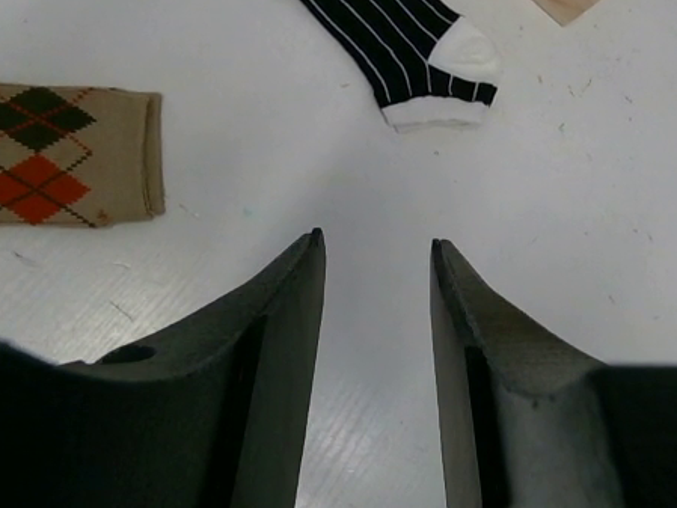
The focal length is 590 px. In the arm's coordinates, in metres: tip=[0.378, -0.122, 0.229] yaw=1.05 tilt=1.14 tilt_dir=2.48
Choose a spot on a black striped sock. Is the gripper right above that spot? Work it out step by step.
Black striped sock: at (380, 3)
Going straight down, the gripper lands at: (286, 290)
Gap right in the image ≈ 0.052 m
Gap up in the image ≈ 0.191 m
Image right, in the arm's axes = (cos(yaw), sin(yaw)) = (cos(1.05), sin(1.05)) = (0.498, 0.867)
Image up, in the arm's axes = (-sin(yaw), cos(yaw)) = (-0.867, 0.498)
Move = gap right · image right + gap up · image up = 0.052 · (0.498, 0.867) + 0.191 · (-0.867, 0.498) = (-0.140, 0.140) m
Goal = tip + move = (0.378, -0.122) + (-0.140, 0.140) = (0.238, 0.018) m
Length of the move = √((-0.140)² + 0.140²) = 0.198 m
Lined up (within 0.02 m)? 0.198 ≥ 0.02, so no
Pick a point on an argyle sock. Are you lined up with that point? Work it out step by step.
Argyle sock: at (33, 149)
Going straight down, the gripper lands at: (286, 290)
Gap right in the image ≈ -0.140 m
Gap up in the image ≈ 0.069 m
Image right, in the arm's axes = (cos(yaw), sin(yaw)) = (cos(1.05), sin(1.05)) = (0.498, 0.867)
Image up, in the arm's axes = (-sin(yaw), cos(yaw)) = (-0.867, 0.498)
Move = gap right · image right + gap up · image up = -0.140 · (0.498, 0.867) + 0.069 · (-0.867, 0.498) = (-0.130, -0.087) m
Goal = tip + move = (0.378, -0.122) + (-0.130, -0.087) = (0.248, -0.209) m
Length of the move = √((-0.130)² + (-0.087)²) = 0.156 m
Lined up (within 0.02 m)? 0.156 ≥ 0.02, so no
